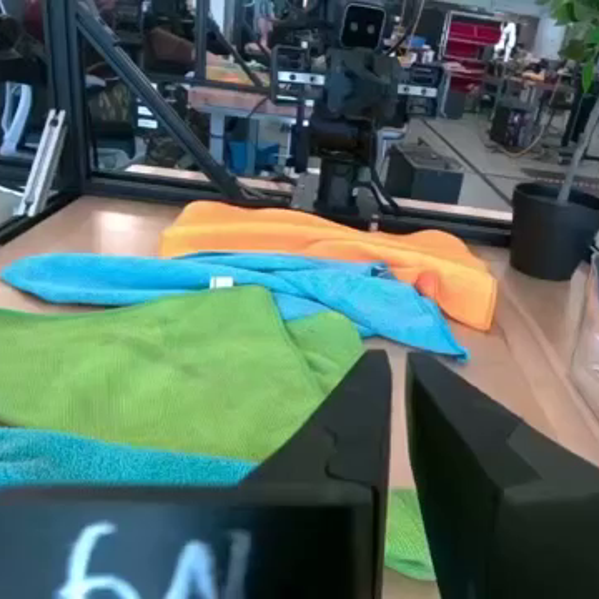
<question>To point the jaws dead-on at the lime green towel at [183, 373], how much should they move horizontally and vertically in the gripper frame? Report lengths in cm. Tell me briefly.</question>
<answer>Move 13.4 centimeters to the left and 14.0 centimeters down.</answer>
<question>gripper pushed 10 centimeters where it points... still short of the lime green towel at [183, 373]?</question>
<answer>Yes.</answer>
